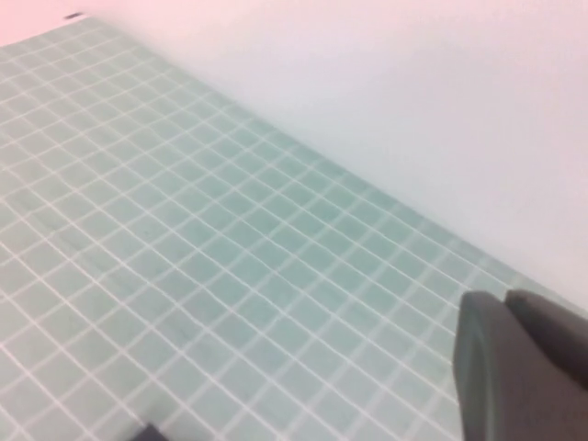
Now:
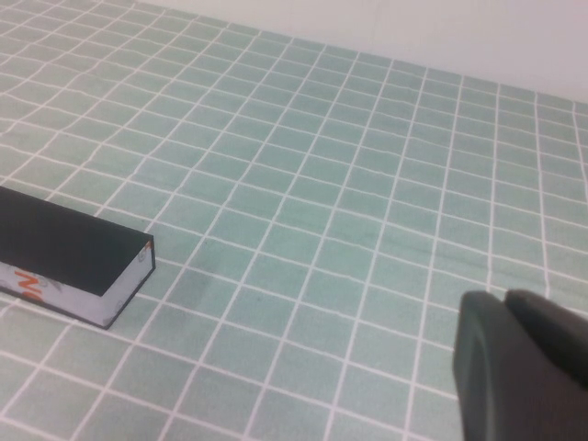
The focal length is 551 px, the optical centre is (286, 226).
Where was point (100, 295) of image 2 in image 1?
out of view
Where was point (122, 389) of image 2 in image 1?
out of view
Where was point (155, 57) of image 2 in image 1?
[344, 260]
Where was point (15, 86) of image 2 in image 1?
[215, 279]
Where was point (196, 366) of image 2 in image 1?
out of view
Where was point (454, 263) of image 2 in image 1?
out of view
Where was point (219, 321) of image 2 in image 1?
out of view
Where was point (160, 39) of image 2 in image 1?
[353, 234]
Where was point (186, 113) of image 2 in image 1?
[358, 353]
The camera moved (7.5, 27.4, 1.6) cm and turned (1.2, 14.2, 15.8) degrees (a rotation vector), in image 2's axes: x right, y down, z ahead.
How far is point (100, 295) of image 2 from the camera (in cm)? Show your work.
Same point in image 1: out of view, so can't triangulate
Depth: about 37.3 cm
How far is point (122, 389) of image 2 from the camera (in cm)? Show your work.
Same point in image 1: out of view, so can't triangulate
Depth: about 35.7 cm
